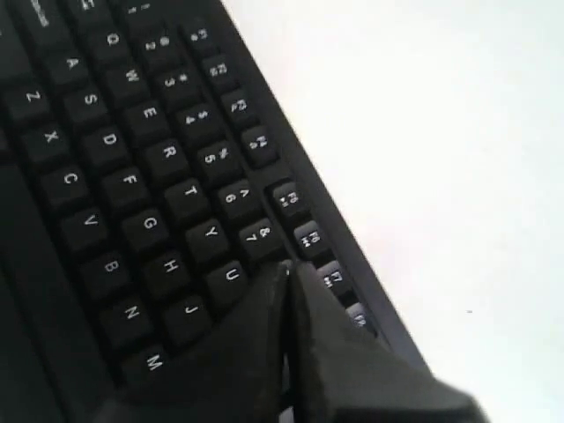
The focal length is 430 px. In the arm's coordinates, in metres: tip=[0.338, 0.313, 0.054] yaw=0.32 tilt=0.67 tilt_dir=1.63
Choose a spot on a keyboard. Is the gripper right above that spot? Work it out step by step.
Keyboard: at (159, 176)
Spot straight below the gripper: (255, 316)
Gap right in the picture ~ -0.041 m
Gap up in the picture ~ 0.052 m
Picture right, in the arm's axes = (cos(yaw), sin(yaw)) = (cos(0.32), sin(0.32)) = (0.949, 0.315)
Picture up, in the arm's axes = (-sin(yaw), cos(yaw)) = (-0.315, 0.949)
Move = gap right * picture right + gap up * picture up = -0.041 * (0.949, 0.315) + 0.052 * (-0.315, 0.949) = (-0.055, 0.036) m
Goal = tip + move = (0.338, 0.313) + (-0.055, 0.036) = (0.283, 0.349) m
Length of the move = sqrt((-0.055)**2 + 0.036**2) = 0.066 m
Lined up (within 0.02 m)? 0.066 >= 0.02, so no
